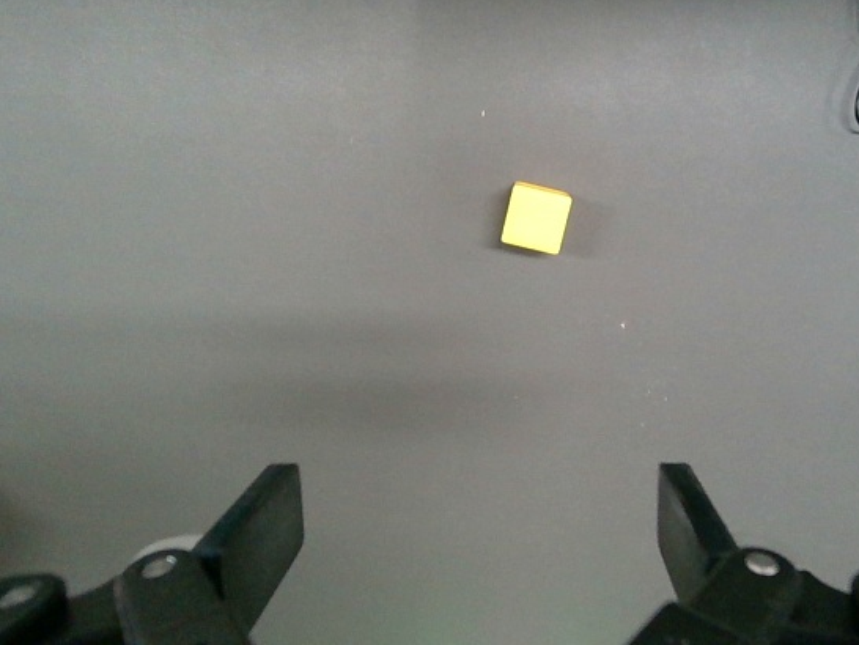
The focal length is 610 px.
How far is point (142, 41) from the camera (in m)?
0.544
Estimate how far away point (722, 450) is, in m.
0.596
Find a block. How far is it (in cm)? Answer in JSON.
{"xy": [537, 219], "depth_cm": 51.5}
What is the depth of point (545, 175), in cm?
55.3
